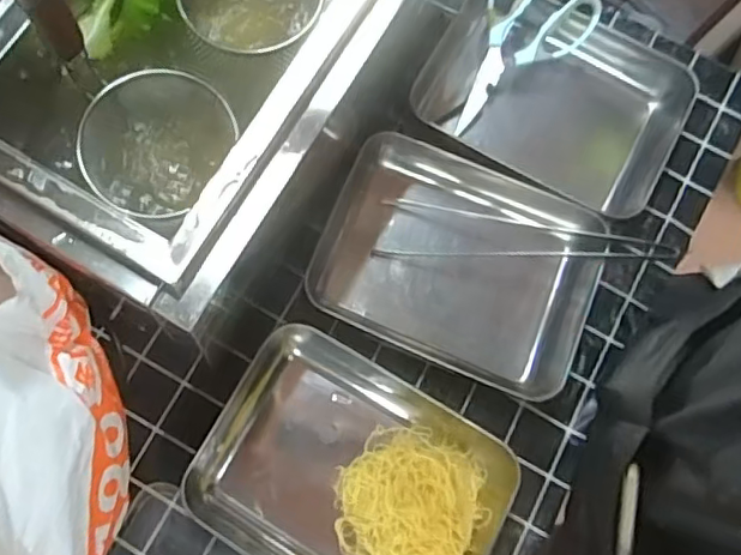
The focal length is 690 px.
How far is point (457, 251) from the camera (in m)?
0.65
